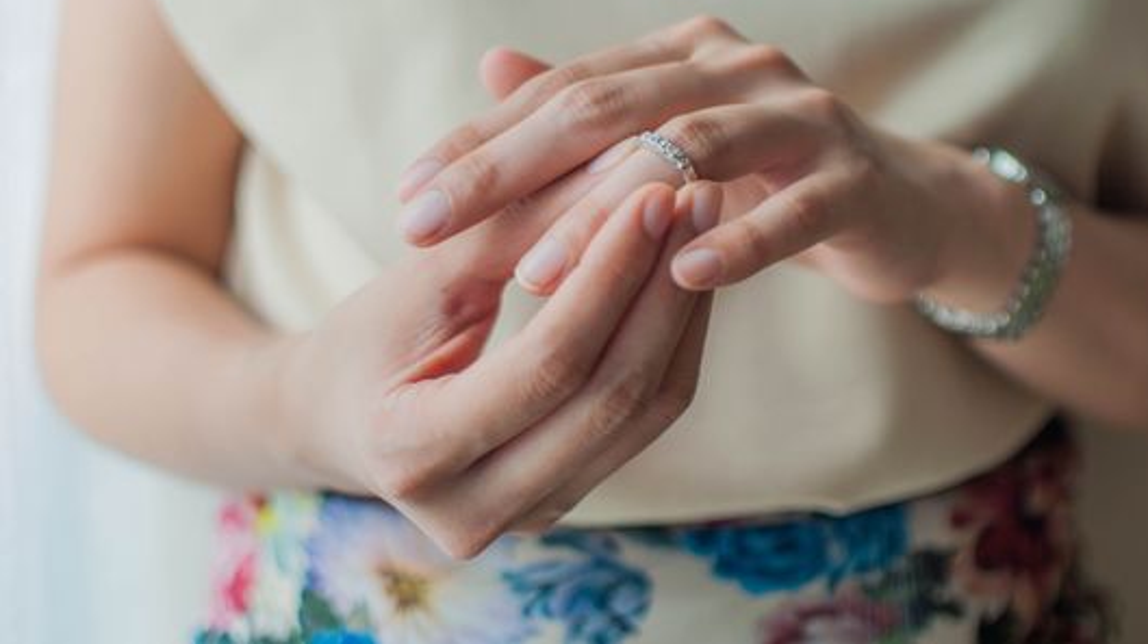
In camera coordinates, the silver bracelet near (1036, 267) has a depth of 29.2 inches.
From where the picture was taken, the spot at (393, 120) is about 28.8 inches away.
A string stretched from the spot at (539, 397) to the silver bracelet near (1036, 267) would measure 8.3 inches.
